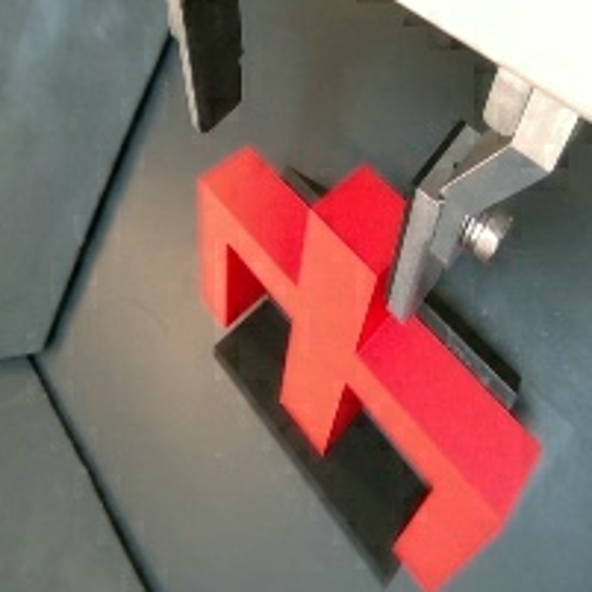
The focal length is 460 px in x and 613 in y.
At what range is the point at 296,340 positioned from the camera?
0.649 ft

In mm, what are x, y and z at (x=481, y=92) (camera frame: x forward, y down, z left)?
(220, -73, -88)

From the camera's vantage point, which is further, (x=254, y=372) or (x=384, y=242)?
(x=254, y=372)

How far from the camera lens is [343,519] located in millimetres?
210

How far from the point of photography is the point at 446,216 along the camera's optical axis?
0.342ft

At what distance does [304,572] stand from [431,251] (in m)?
0.196

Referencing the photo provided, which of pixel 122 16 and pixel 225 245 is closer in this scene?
pixel 225 245

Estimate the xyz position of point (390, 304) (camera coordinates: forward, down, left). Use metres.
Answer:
(0.135, 0.002, -0.027)

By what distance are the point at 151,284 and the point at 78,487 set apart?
12.7 cm

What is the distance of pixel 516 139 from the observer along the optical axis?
8.8 cm

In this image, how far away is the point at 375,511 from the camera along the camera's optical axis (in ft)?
0.704

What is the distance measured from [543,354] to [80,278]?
0.313 metres

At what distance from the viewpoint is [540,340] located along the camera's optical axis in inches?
8.21

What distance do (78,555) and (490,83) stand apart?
33.3 cm

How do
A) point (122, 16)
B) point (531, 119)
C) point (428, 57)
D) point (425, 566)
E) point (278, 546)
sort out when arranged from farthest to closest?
point (122, 16), point (278, 546), point (428, 57), point (425, 566), point (531, 119)

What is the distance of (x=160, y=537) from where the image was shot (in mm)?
310

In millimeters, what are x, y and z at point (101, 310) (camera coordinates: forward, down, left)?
(339, 8, 146)

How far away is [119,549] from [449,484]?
0.248 meters

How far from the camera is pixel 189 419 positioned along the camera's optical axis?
0.982 feet

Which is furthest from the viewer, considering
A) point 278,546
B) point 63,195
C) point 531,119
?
point 63,195

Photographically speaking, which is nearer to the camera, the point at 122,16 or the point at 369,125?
the point at 369,125

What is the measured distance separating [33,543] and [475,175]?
1.115 feet

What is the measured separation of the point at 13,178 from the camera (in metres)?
0.315
